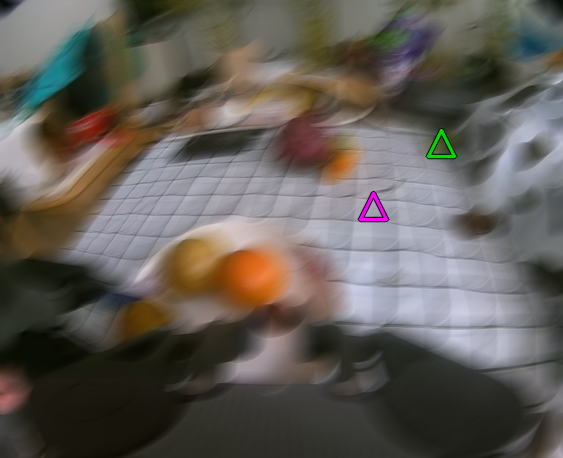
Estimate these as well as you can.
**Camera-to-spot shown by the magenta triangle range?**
285 millimeters

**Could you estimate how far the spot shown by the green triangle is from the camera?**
327 millimeters

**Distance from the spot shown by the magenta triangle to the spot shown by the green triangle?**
186 millimeters

